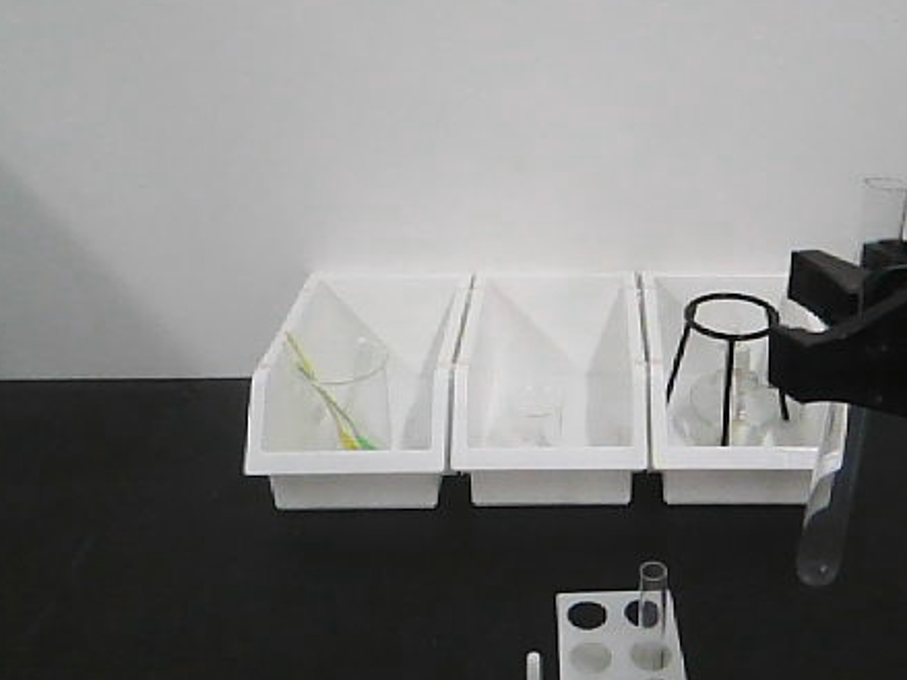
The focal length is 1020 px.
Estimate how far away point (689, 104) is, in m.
0.912
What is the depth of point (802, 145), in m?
0.927
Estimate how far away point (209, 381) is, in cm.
102.3
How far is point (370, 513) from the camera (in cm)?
82.7
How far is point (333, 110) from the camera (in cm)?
90.8
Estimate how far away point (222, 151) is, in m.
0.930
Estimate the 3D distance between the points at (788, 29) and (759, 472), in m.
0.381
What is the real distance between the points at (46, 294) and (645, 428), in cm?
60.8
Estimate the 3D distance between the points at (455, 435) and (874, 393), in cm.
52.2
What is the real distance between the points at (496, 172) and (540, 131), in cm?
5.7
